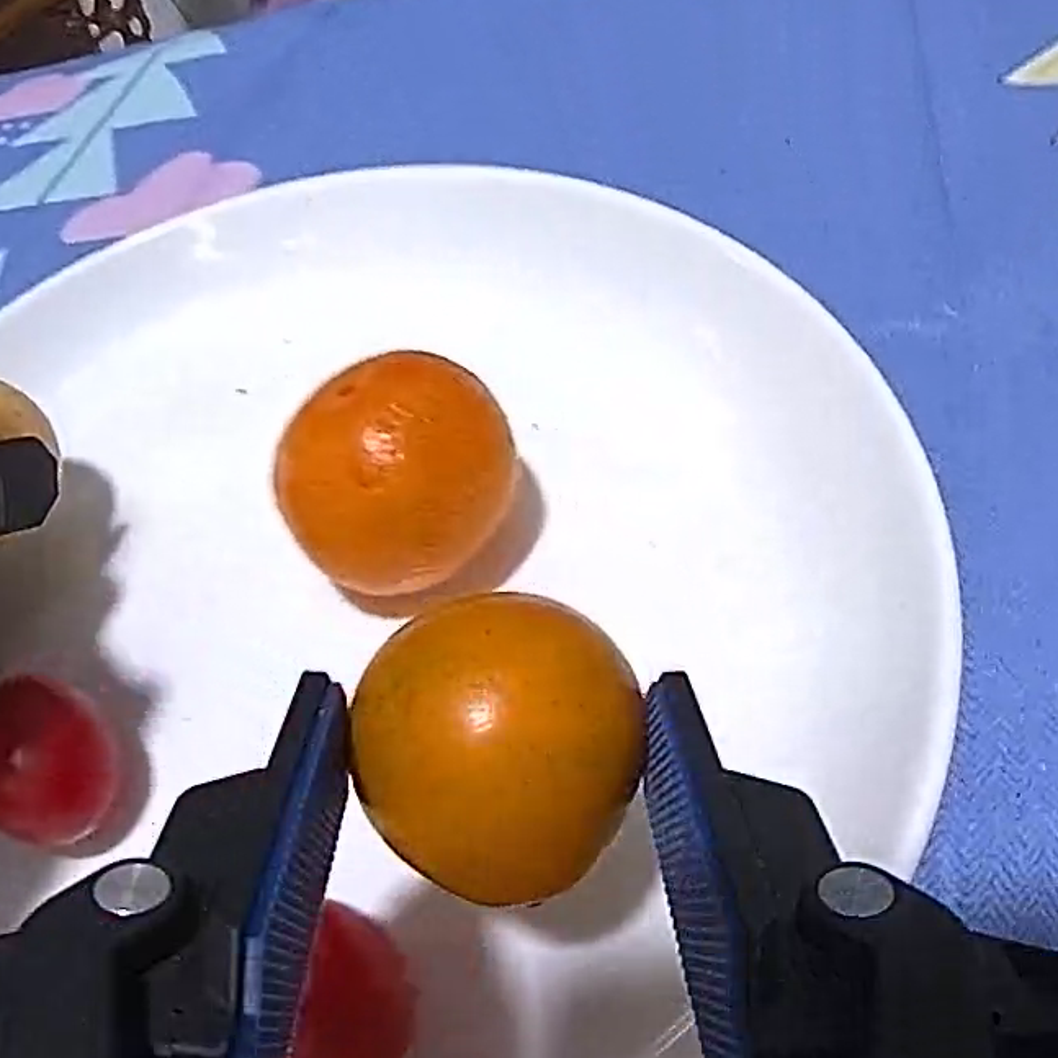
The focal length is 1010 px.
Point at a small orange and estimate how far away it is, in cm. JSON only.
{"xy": [396, 471], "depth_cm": 17.6}
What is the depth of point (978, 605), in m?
0.18
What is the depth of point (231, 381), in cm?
25.6
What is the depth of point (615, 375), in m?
0.22
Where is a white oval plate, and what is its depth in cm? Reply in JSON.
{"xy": [733, 486], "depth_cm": 19.6}
